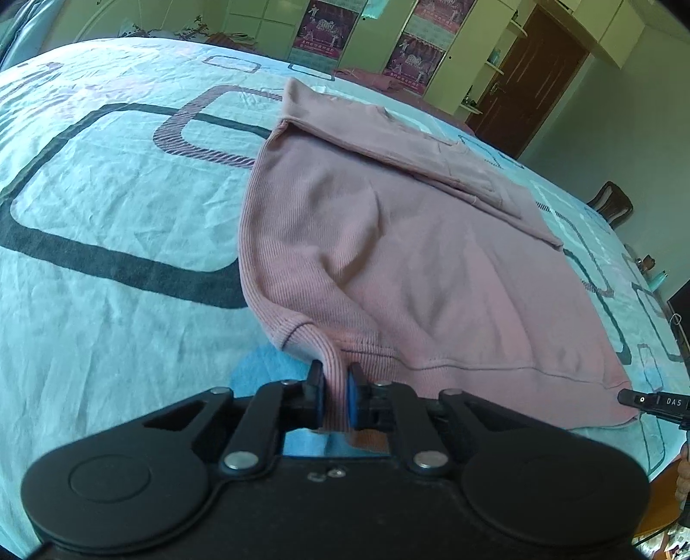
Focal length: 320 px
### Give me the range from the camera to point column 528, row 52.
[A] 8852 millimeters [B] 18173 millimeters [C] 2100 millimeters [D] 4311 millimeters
[C] 2100 millimeters

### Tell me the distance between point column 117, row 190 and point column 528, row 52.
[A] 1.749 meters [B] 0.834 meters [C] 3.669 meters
[C] 3.669 meters

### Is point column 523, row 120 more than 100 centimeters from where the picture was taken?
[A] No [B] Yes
[B] Yes

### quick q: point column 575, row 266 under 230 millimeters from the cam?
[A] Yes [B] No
[B] No

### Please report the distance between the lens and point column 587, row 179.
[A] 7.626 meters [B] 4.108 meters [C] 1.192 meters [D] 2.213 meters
[D] 2.213 meters

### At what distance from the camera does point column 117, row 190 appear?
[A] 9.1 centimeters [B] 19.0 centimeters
[B] 19.0 centimeters

